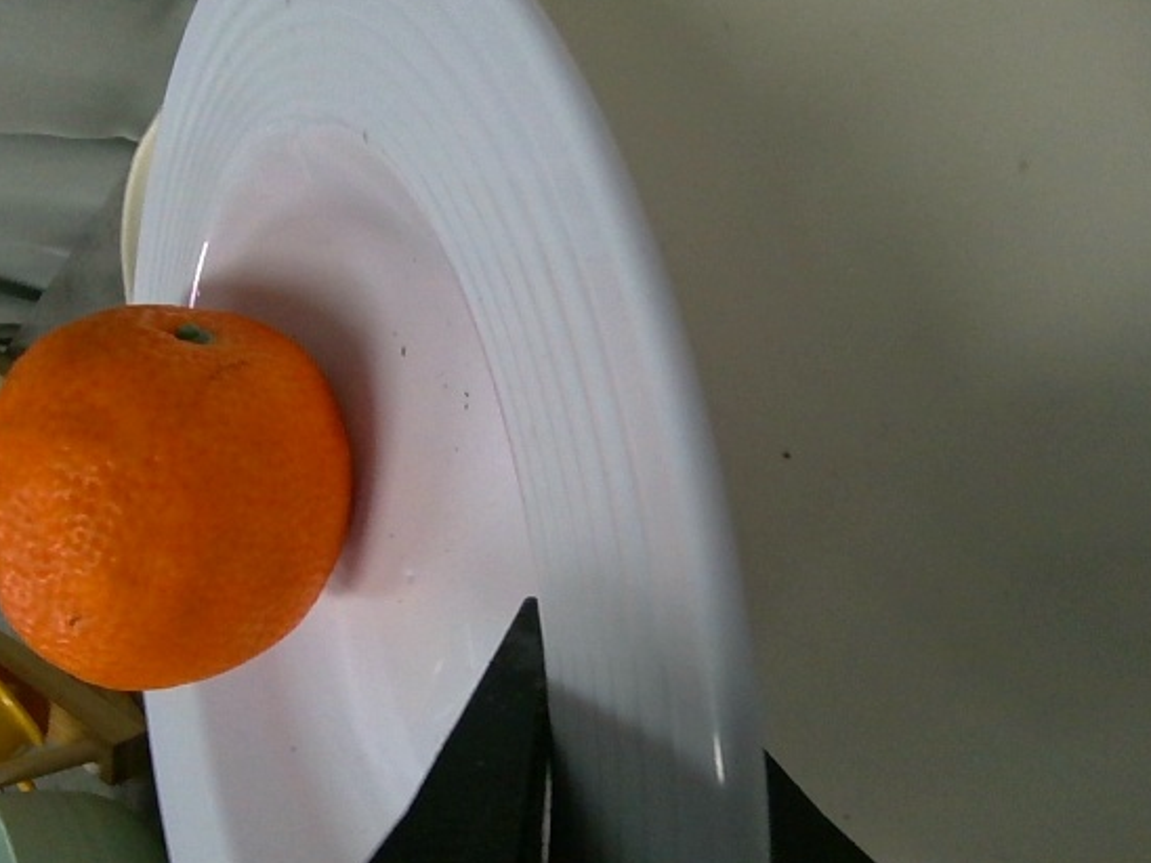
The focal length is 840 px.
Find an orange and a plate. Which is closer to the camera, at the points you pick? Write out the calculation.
Orange: pixel (164, 496), depth ≈ 13.4 cm
Plate: pixel (507, 339), depth ≈ 8.0 cm
Compare the depths: 8.0 < 13.4
Closer: plate
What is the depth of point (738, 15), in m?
0.112
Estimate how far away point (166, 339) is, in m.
0.150
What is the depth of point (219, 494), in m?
0.139
